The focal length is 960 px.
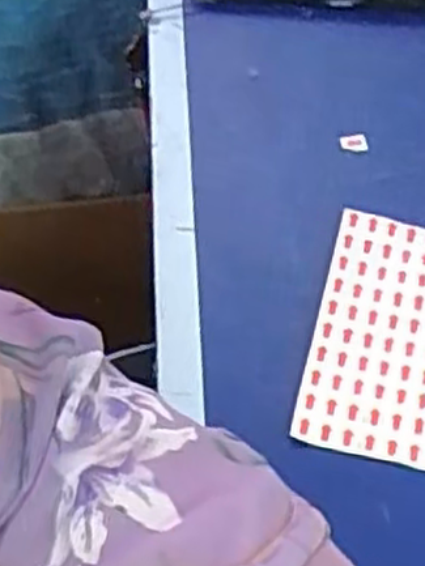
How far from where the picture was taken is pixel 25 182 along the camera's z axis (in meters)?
0.769

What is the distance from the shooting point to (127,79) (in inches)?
27.35

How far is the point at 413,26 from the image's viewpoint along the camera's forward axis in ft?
1.712

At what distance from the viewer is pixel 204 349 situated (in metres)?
0.419

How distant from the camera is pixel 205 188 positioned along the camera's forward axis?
0.472 metres

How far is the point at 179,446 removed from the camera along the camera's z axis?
1.032 ft

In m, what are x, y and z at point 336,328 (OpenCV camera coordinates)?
(0.054, 0.020, 0.418)

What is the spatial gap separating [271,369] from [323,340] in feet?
0.086

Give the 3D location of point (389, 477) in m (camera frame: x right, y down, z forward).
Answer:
(0.070, 0.078, 0.379)

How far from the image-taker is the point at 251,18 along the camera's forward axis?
525mm

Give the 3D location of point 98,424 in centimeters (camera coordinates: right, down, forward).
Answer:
(-3.8, 4.7, 31.9)

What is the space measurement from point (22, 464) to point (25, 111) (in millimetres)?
450

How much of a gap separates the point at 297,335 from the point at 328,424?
0.047m

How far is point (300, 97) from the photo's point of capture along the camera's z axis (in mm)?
499

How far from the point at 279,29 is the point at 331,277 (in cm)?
15.9

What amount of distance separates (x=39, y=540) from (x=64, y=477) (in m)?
0.022

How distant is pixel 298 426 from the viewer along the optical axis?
0.390 meters

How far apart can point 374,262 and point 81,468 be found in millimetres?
187
